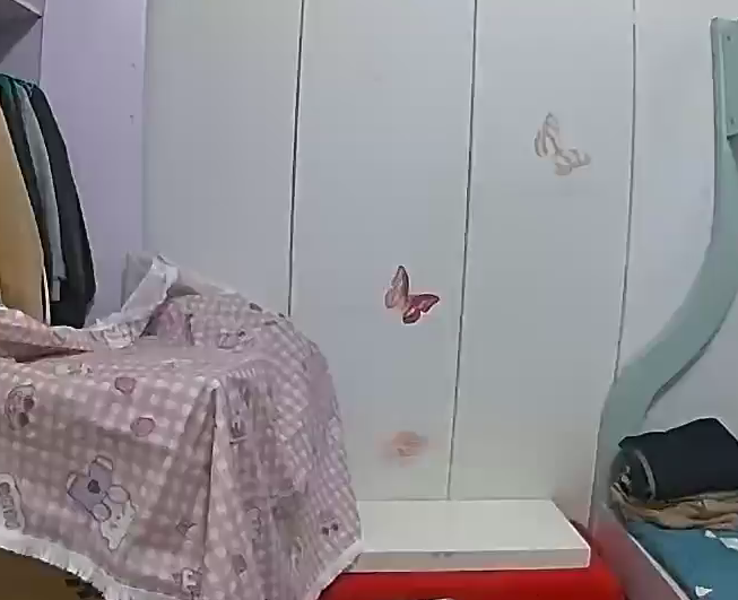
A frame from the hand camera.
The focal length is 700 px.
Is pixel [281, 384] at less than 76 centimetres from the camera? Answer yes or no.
no

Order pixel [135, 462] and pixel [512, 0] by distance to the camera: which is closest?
pixel [135, 462]

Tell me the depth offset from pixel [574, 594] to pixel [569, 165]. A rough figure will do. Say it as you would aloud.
thirty centimetres

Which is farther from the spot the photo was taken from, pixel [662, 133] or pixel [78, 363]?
pixel [662, 133]

